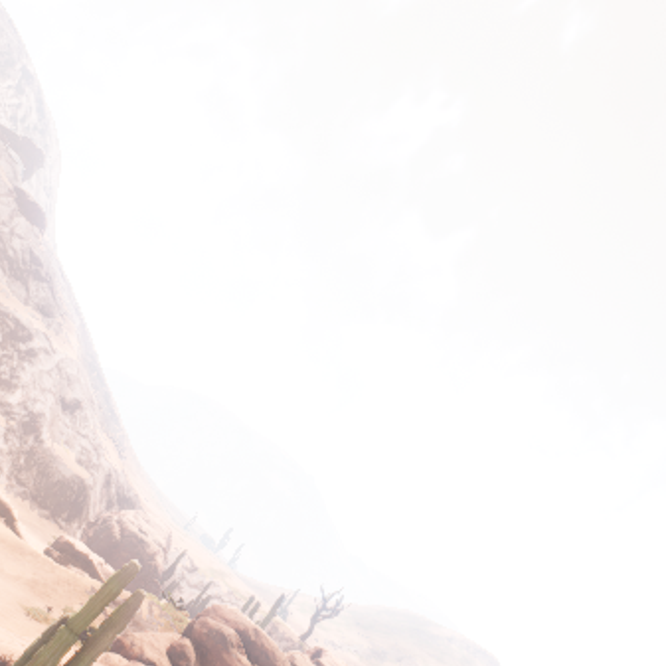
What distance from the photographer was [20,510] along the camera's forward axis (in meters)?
38.4

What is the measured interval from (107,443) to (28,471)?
17785 mm

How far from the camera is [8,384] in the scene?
42.9 meters

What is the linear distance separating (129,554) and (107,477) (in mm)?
12723

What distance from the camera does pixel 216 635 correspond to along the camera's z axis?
20612 mm

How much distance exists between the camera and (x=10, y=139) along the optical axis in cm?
6555

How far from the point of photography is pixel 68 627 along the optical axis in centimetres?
875

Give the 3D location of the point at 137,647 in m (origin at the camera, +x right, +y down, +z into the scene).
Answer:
(-6.06, 9.70, 19.61)

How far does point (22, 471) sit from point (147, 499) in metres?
28.5

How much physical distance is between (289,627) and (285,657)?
1803 inches

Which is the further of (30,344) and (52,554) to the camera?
(30,344)

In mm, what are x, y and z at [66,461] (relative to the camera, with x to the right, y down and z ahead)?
(-18986, 9116, 44992)

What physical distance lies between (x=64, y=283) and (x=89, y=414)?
25.2 metres

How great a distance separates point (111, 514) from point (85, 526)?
195 cm

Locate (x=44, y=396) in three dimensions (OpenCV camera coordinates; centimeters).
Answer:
(-2077, 454, 4549)

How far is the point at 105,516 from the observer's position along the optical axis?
45.7 m

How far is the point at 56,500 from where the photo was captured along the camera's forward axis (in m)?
42.9

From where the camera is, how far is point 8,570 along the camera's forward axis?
2054cm

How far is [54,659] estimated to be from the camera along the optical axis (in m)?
8.56
